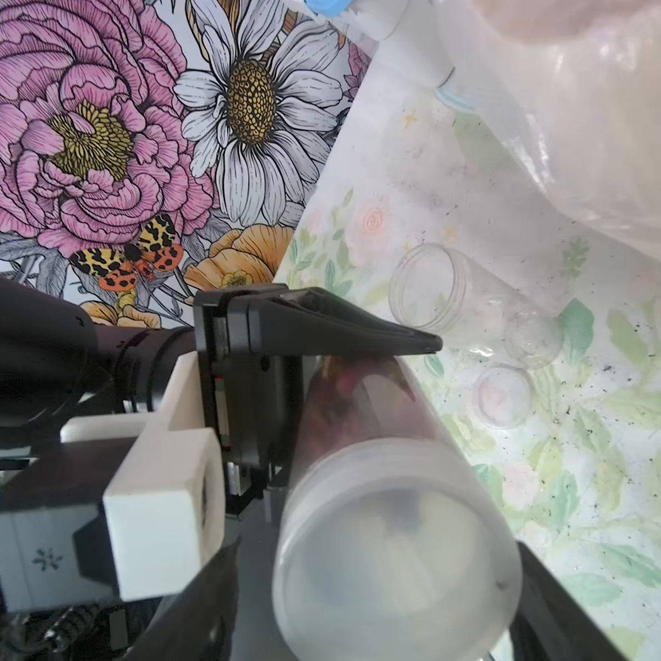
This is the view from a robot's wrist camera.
Prompt: Is the empty jar positioned less than 370 mm from the arm's fingertips? (yes/no)
Response: Yes

Prompt: Is the loose lid positioned less than 100 mm from the arm's fingertips? (yes/no)
Response: No

